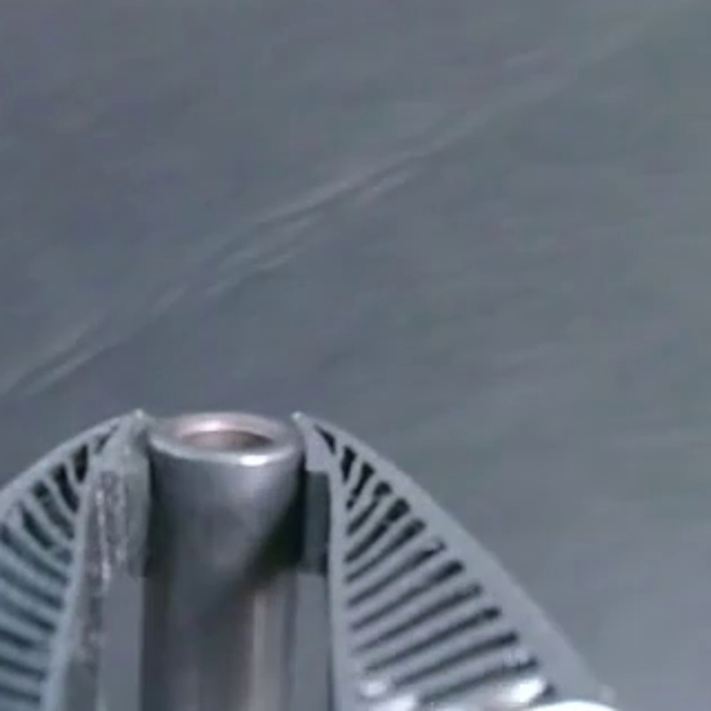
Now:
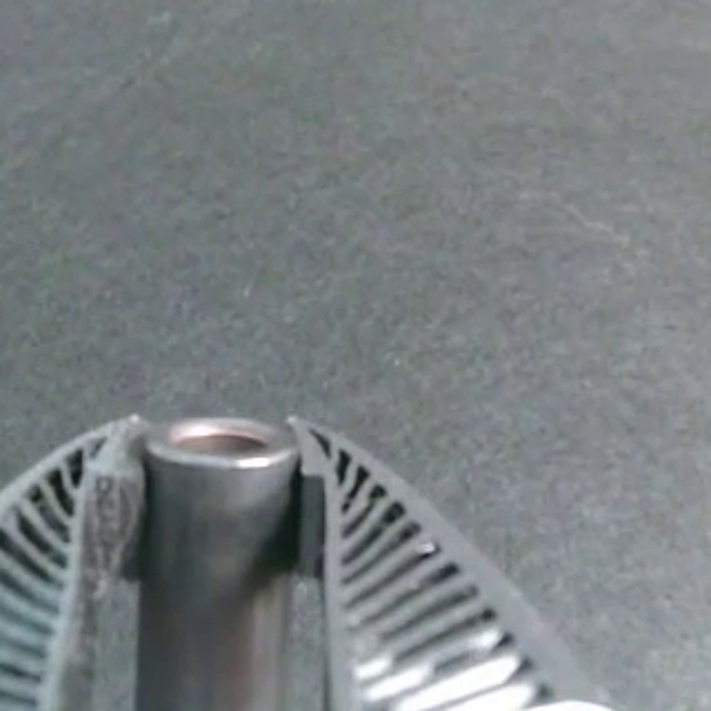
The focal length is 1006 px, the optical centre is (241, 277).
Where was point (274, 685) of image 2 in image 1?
moved
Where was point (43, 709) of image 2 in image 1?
on the gripper
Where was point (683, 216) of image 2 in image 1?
out of view
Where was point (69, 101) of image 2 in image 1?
[442, 130]
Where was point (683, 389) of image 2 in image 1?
out of view
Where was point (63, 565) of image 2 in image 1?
on the gripper
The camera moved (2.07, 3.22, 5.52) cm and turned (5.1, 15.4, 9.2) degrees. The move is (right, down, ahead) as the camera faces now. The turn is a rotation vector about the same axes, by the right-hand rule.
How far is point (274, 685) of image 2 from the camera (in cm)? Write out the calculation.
In image 1: it moved, so can't triangulate
Depth ~ 12.7 cm
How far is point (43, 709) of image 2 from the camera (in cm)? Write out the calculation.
In image 1: it moves with the camera, so can't triangulate
Depth ~ 8.4 cm
